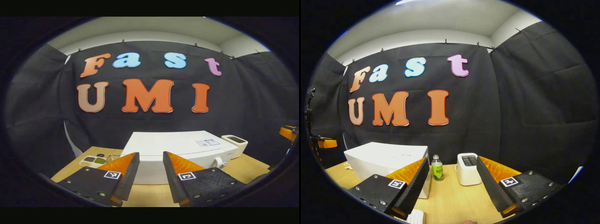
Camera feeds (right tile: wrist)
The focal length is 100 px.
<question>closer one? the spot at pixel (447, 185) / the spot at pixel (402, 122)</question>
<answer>The spot at pixel (447, 185).</answer>
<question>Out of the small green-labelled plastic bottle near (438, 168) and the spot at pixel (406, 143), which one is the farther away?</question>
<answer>The spot at pixel (406, 143).</answer>
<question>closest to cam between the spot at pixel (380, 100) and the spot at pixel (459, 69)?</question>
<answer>The spot at pixel (380, 100).</answer>
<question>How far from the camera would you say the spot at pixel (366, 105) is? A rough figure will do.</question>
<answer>Around 27 inches.</answer>
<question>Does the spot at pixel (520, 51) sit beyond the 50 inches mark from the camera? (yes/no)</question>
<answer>No.</answer>
